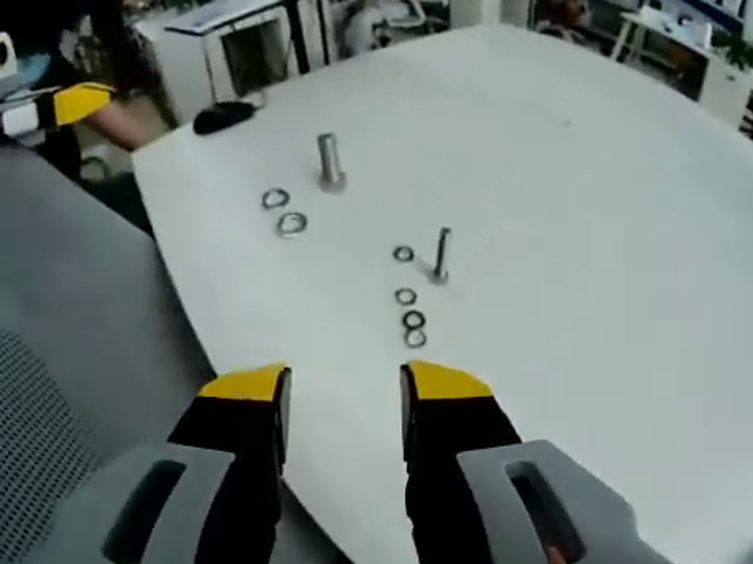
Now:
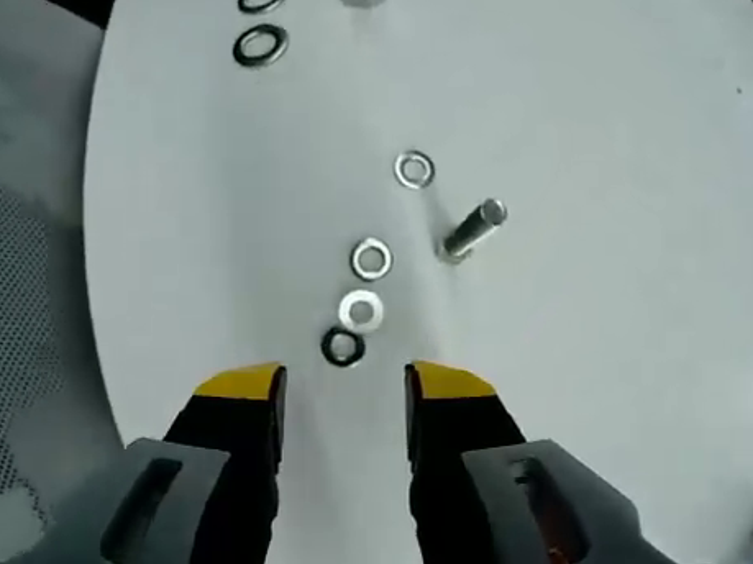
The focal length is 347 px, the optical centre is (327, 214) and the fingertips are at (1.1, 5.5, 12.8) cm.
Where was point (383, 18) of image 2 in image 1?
[353, 190]
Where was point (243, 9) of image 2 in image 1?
[267, 207]
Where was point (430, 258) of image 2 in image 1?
[431, 284]
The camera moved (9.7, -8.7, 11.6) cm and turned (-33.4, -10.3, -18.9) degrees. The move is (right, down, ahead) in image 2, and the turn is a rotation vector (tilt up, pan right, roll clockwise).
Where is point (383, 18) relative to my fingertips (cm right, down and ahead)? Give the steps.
Same point in image 1: (353, 190)
Lens distortion: too large to triangulate
Depth by eye ≈ 18.8 cm
Right of the camera ≈ 3.4 cm
Down from the camera ≈ -12.1 cm
Offset = (right, down, depth) - fingertips = (3.4, -12.1, 18.8) - (1.1, 5.5, 12.8) = (2.3, -17.6, 6.0) cm
Is that point where the fingertips would close? no
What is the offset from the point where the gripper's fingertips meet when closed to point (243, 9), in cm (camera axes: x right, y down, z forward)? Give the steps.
Same point in image 1: (267, 207)
Lens distortion: too large to triangulate
Depth by eye ≈ 20.6 cm
Right of the camera ≈ -5.9 cm
Down from the camera ≈ -14.3 cm
Offset = (right, down, depth) - fingertips = (-5.9, -14.3, 20.6) - (1.1, 5.5, 12.8) = (-7.0, -19.8, 7.8) cm
Is that point where the fingertips would close? no
